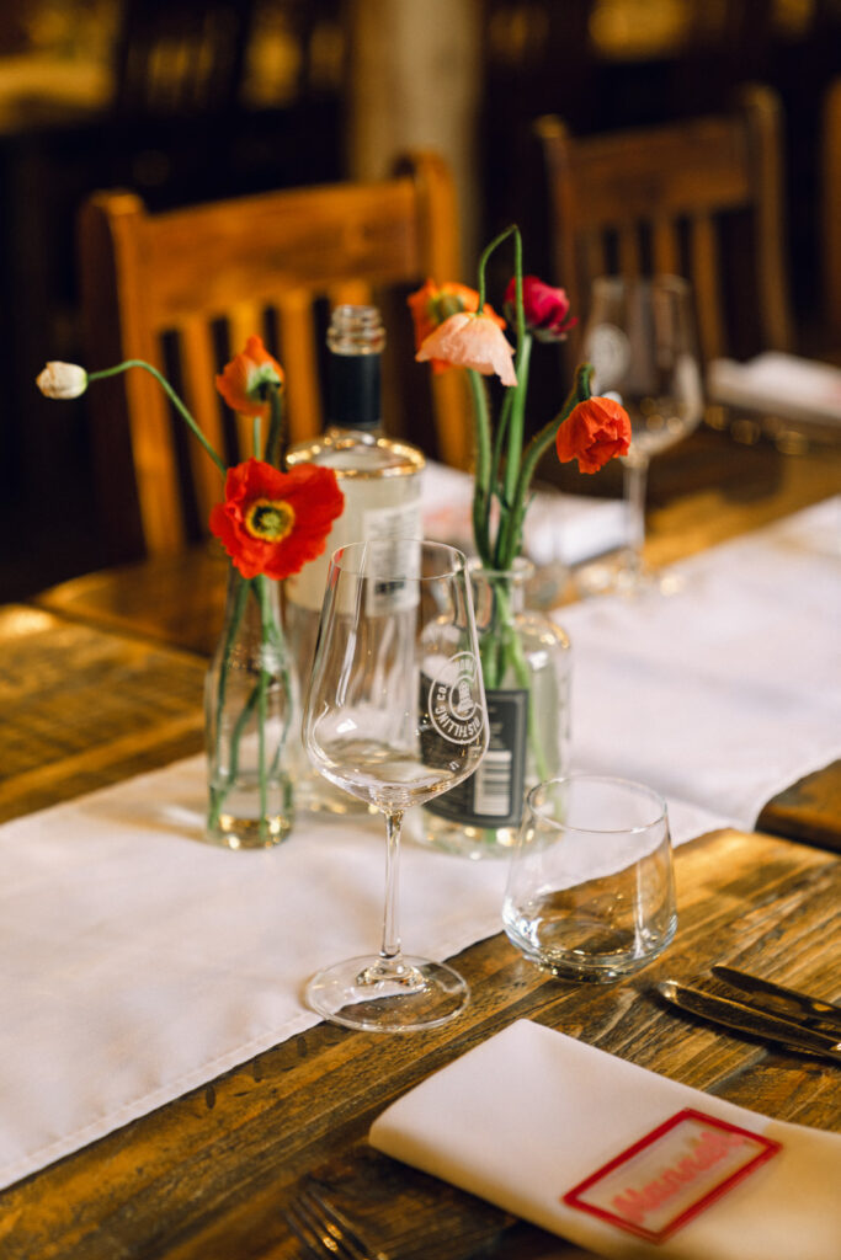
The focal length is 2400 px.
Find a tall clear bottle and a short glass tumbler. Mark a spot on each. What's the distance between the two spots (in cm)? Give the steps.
Tall clear bottle: pixel (365, 500), depth ≈ 118.7 cm
Short glass tumbler: pixel (590, 879), depth ≈ 106.7 cm
Difference in the image plane ≈ 20.3 cm
Depth difference = 118.7 − 106.7 = 12.0 cm
Straight-line distance = √(difference in the image plane² + depth difference²) = √(20.3² + 12.0²) = 23.6 cm
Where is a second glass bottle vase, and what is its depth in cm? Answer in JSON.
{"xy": [511, 719], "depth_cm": 114.5}
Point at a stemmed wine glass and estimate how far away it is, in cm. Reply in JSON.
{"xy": [395, 743], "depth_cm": 107.9}
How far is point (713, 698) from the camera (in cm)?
137.4
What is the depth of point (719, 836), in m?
1.204
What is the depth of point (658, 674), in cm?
140.9
